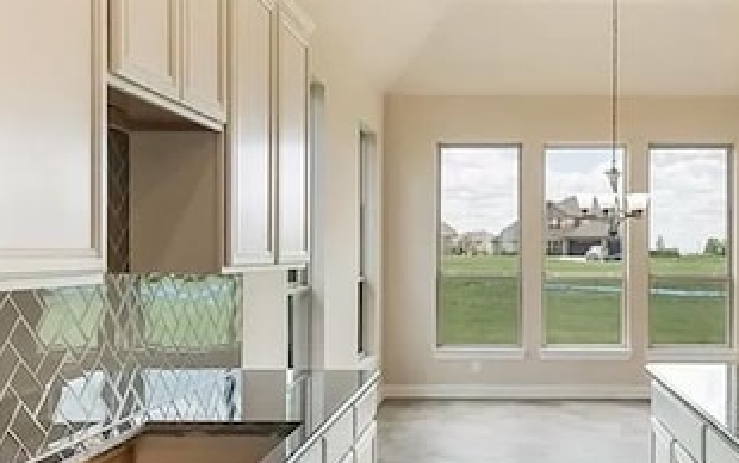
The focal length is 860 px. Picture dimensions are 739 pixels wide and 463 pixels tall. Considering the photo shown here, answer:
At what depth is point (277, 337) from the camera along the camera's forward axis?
480 centimetres

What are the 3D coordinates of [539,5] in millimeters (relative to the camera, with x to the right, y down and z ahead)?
(1421, -1871, 7027)

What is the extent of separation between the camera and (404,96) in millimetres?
8442

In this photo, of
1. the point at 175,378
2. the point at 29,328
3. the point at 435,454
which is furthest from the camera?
the point at 435,454

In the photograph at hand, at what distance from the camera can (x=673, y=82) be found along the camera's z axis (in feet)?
25.7

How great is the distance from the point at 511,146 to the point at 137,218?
601 cm

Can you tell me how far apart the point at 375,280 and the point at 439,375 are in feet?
3.91

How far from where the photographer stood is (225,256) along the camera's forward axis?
9.23 ft

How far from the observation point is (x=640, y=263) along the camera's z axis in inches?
317

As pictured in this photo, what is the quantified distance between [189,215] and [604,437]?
466cm

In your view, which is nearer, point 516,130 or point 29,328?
point 29,328

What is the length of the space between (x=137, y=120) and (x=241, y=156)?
1.23 feet

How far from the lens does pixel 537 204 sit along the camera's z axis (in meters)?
8.26

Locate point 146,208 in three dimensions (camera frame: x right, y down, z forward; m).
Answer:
(-0.68, -0.07, 2.82)

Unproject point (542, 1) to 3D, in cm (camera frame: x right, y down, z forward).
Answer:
(141, -187, 688)

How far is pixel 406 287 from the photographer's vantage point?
8.40 meters

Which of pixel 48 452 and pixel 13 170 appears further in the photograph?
pixel 48 452

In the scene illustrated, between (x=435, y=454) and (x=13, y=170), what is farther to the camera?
(x=435, y=454)

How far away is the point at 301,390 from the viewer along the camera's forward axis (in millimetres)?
3390

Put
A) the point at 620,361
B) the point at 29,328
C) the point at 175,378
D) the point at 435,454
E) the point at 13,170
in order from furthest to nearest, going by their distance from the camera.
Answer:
the point at 620,361
the point at 435,454
the point at 175,378
the point at 29,328
the point at 13,170

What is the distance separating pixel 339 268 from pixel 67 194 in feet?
15.6

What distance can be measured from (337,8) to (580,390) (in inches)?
176

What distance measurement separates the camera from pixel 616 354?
807cm
